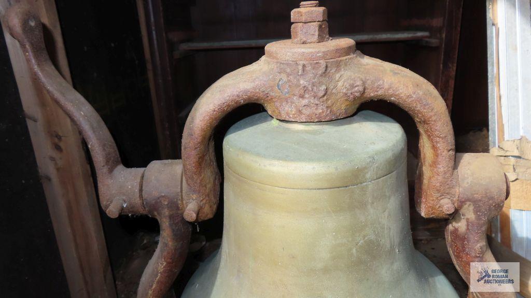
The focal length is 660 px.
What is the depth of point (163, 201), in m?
0.836
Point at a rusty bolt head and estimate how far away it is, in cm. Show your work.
Position in the image: (309, 15)
Edges: (291, 16), (327, 13)
Size in the image = √((327 − 291)² + (16 − 13)²) = 36 px
Real size ≈ 4.1 cm
Distance from the camera = focal length × real size ÷ size in the image = 660 × 4.1 ÷ 36 = 75.2 cm
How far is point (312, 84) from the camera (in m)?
0.736
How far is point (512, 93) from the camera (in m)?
1.071
